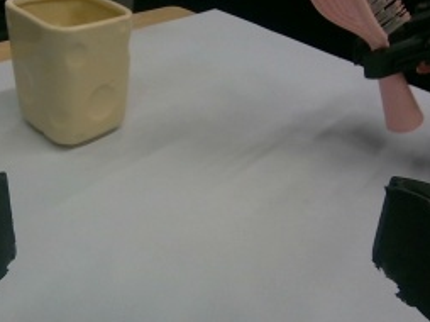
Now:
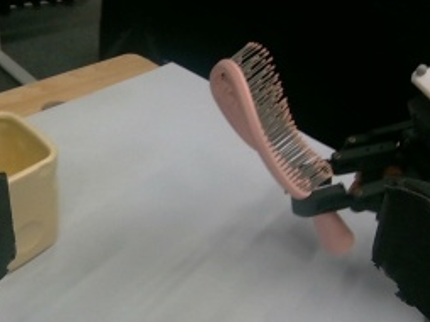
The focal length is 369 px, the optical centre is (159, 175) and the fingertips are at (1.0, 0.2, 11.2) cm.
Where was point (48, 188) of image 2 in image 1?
[121, 50]
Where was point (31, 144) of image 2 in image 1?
[105, 11]
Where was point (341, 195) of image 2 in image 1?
[415, 47]
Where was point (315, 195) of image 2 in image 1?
[390, 50]
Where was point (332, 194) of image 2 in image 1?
[407, 47]
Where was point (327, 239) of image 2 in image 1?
[396, 111]
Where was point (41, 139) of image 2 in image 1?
[115, 5]
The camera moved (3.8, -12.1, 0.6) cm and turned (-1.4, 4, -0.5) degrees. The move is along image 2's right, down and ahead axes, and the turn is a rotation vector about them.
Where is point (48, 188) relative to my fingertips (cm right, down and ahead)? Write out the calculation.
Same point in image 1: (121, 50)
Lens distortion: small
Corrected for the turn = (121, 50) rotated by (1.4, -4, 0.5) degrees = (95, 38)
Disparity in y = 38 - 188 = -150 px
Pixels from centre = 38 - 175 = -137 px
Depth = (focal length * move down - pixels from centre * move ahead) / disparity = (369 * (-12.1) - (-137) * 0.6) / (-150) = (-4464.9 - (-82.2)) / (-150) = -4382.7 / (-150) = 29.2 cm
Right of the camera = (x - centre x) * depth / focal length = (48 - 159) * 29.2 / 369 = -8.8 cm
Down from the camera = (y - centre y) * depth / focal length = (188 - 175) * 29.2 / 369 = 1.0 cm
Offset = (right, down, depth) - fingertips = (-8.8, 1.0, 29.2) - (1.0, 0.2, 11.2) = (-9.8, 0.8, 18.0) cm
Between the fingers? no
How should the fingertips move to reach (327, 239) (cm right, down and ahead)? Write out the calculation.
Same point in image 1: (396, 111)
Lens distortion: small
Corrected for the turn = (396, 111) rotated by (1.4, -4, 0.5) degrees = (363, 106)
Disparity in y = 106 - 239 = -133 px
Pixels from centre = 106 - 175 = -69 px
Depth = (focal length * move down - pixels from centre * move ahead) / disparity = (369 * (-12.1) - (-69) * 0.6) / (-133) = (-4464.9 - (-41.4)) / (-133) = -4423.5 / (-133) = 33.3 cm
Right of the camera ≈ 15.3 cm
Down from the camera ≈ 5.9 cm
Offset = (right, down, depth) - fingertips = (15.3, 5.9, 33.3) - (1.0, 0.2, 11.2) = (14.3, 5.7, 22.1) cm
Between the fingers? no
